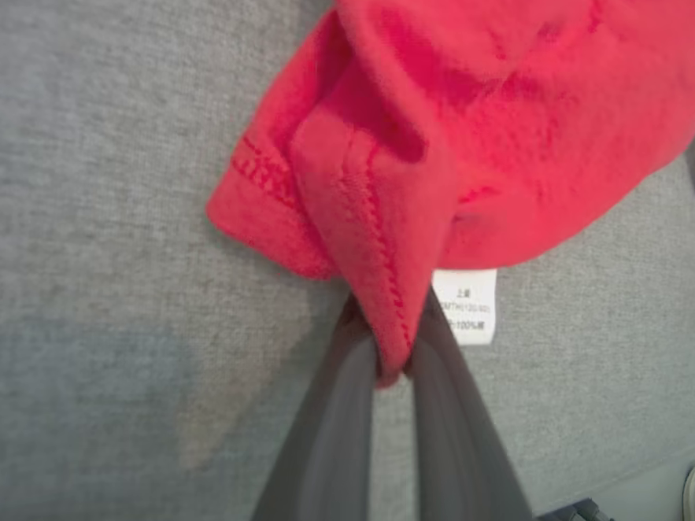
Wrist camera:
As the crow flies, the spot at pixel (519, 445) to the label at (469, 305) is 2 inches.
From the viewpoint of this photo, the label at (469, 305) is 4 inches away.
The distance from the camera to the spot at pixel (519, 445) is 5 inches.
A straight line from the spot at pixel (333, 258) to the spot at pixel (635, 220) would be 6 inches long.
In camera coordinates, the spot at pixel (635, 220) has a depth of 6 inches.
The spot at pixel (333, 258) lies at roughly 3 inches from the camera.
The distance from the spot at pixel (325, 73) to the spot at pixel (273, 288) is 2 inches.
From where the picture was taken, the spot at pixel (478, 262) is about 4 inches away.
